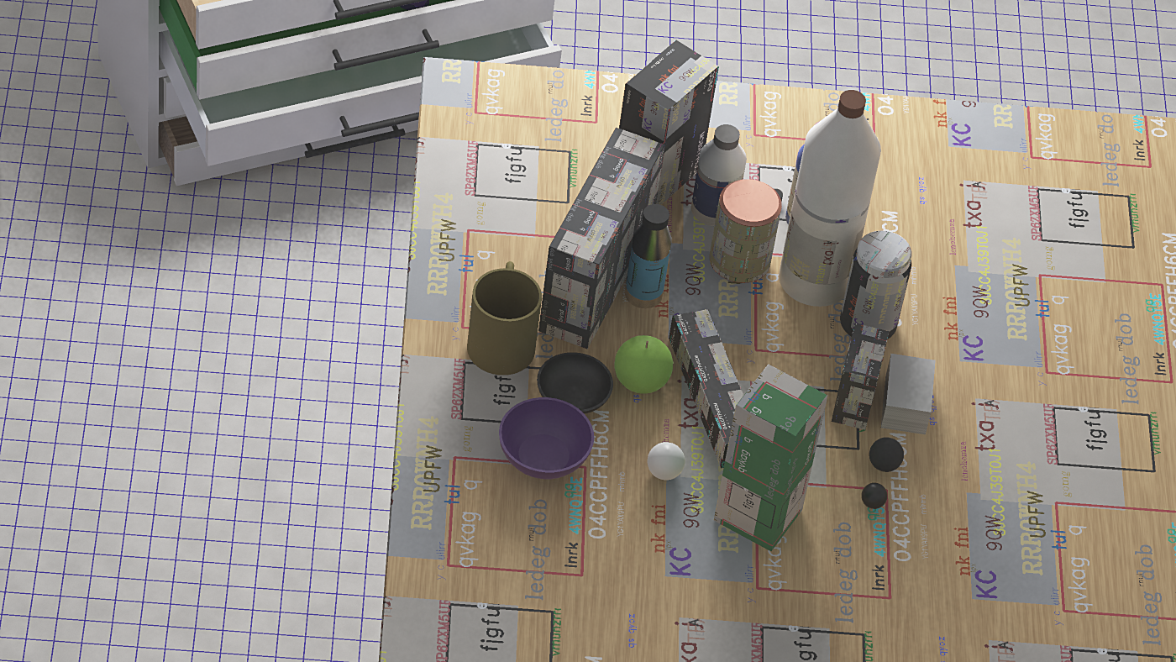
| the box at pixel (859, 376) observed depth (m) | 4.23 |
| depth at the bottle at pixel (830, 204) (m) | 4.28 |
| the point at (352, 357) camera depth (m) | 5.47 |
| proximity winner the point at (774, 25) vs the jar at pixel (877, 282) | jar at pixel (877, 282) |
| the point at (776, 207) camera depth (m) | 4.36 |
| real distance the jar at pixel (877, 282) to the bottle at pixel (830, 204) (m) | 0.11 |
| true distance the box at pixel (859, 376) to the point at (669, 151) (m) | 0.39 |
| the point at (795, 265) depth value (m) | 4.38 |
